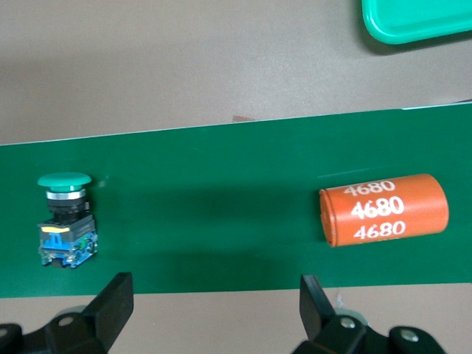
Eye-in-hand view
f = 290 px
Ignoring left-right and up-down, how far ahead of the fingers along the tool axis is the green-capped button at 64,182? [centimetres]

7.8 cm.

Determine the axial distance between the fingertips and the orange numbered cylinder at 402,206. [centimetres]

4.3 cm.

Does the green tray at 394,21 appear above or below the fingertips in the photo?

Above.

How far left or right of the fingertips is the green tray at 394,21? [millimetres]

Right: 165 mm.

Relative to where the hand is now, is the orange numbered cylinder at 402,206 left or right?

Right.

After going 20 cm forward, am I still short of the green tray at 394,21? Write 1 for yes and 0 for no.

0

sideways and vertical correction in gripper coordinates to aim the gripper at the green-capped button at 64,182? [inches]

Left: 5.2 in, up: 1.9 in.

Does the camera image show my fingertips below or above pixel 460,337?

Above.

